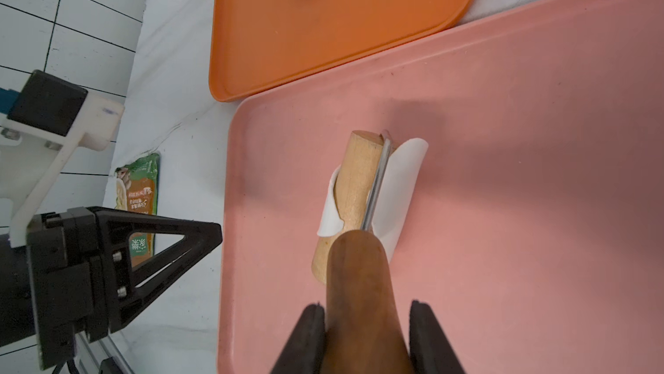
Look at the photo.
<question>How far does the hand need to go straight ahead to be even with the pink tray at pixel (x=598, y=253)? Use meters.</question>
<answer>About 0.053m along the axis.</answer>
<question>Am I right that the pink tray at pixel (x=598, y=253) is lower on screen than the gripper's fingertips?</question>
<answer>No.</answer>
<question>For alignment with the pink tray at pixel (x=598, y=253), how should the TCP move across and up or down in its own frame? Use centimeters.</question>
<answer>The gripper should go 11.7cm to the right and 2.4cm down.</answer>
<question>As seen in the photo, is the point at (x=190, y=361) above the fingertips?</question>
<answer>No.</answer>
